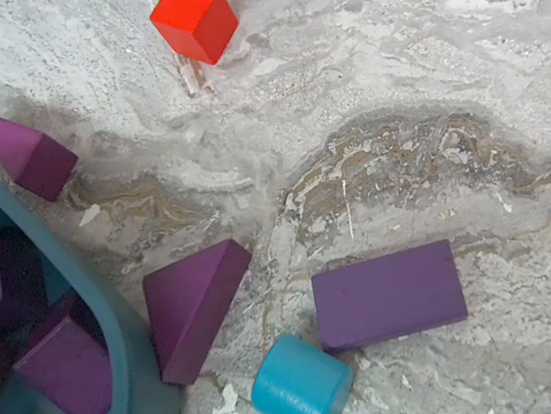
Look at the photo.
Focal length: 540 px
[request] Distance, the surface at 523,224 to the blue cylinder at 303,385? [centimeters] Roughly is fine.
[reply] around 11 centimeters
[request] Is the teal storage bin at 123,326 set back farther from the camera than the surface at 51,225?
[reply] no
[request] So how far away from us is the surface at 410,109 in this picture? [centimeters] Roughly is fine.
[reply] around 26 centimeters
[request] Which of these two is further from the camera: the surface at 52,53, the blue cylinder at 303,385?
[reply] the surface at 52,53
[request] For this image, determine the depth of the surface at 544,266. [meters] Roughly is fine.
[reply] around 0.22 meters
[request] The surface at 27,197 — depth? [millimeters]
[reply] around 320 millimeters
